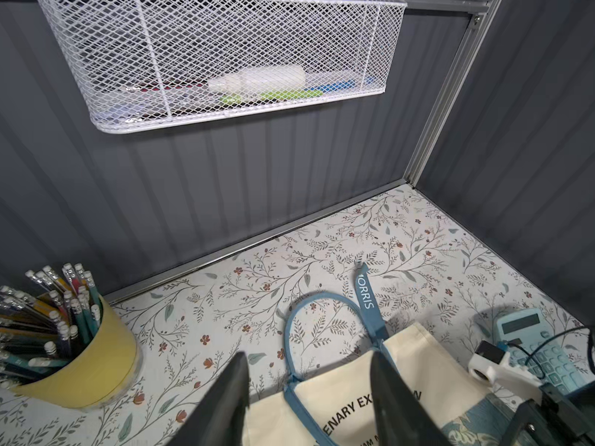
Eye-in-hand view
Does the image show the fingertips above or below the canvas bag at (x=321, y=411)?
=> The fingertips appear above the canvas bag at (x=321, y=411) in the image.
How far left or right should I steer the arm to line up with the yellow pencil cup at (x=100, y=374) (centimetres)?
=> Close to 26.6 cm left.
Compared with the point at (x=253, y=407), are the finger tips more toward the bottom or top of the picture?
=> The finger tips are nearer the top of the picture than the point at (x=253, y=407).
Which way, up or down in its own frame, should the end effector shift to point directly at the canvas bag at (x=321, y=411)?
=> It's down.
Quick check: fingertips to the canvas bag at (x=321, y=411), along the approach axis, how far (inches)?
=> About 6.7 in, forward only.
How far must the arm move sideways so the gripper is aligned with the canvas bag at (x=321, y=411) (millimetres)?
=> Approximately 22 mm right.
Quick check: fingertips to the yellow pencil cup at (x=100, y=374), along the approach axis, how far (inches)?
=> Still 5.6 in.
